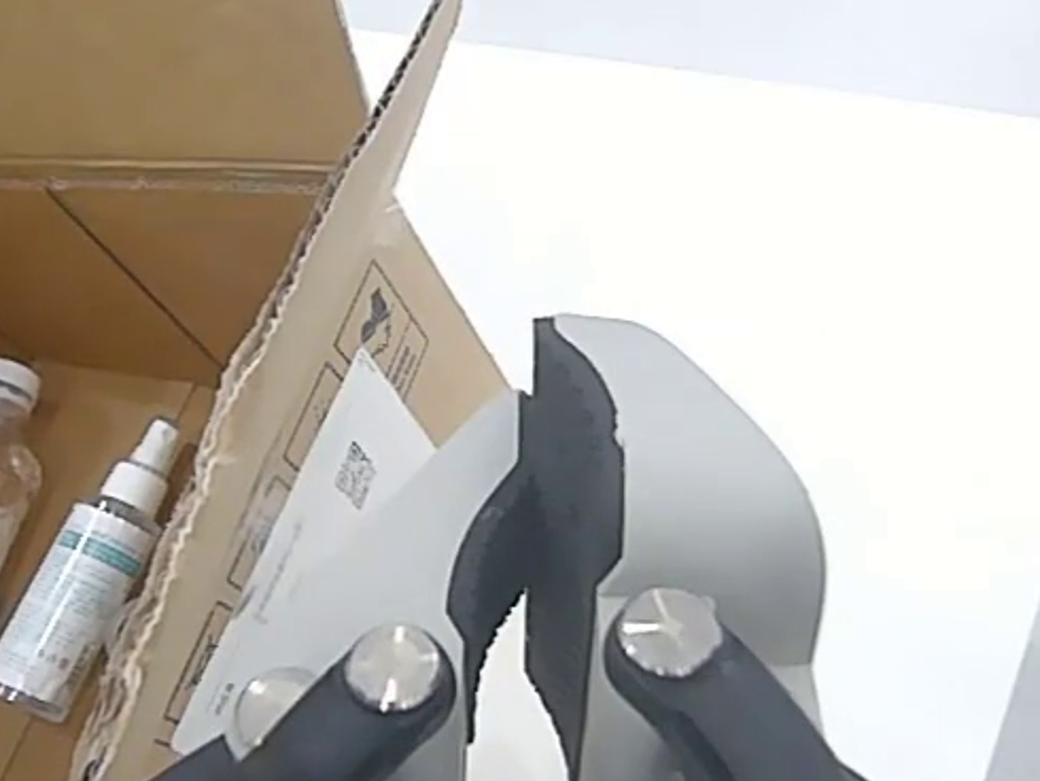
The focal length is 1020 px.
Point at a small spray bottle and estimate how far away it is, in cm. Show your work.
Location: (105, 542)
Edge pixels: (17, 706), (171, 420)
Size in pixels = √((171 − 17)² + (706 − 420)²) = 325 px
Physical size ≈ 13.9 cm
Depth = focal length × physical size ÷ size in pixels = 1020 × 13.9 ÷ 325 = 43.6 cm
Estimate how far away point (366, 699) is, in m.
0.084
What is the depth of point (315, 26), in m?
0.296
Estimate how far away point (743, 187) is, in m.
0.479
